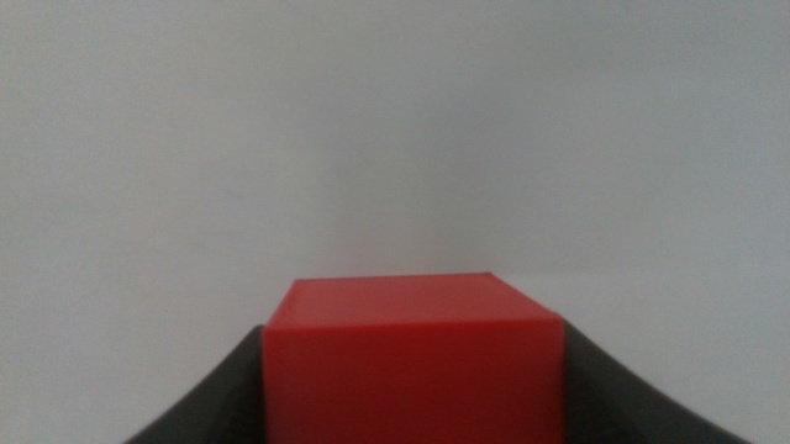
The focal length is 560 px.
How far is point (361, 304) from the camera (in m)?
0.123
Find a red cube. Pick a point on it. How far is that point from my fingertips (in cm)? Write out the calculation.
Where the fingertips would meet: pixel (418, 359), depth ≈ 11.9 cm
Red cube: pixel (412, 358), depth ≈ 9.4 cm
Ahead = object depth − fingertip depth = 9.4 − 11.9 = -2.5 cm
Right of the fingertips ≈ -0.2 cm
Down from the fingertips ≈ -0.6 cm
Distance = √(ahead² + right² + down²) = √((-2.5)² + (-0.2)² + (-0.6)²) = 2.6 cm
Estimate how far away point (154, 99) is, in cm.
17.9
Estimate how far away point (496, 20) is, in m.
0.182
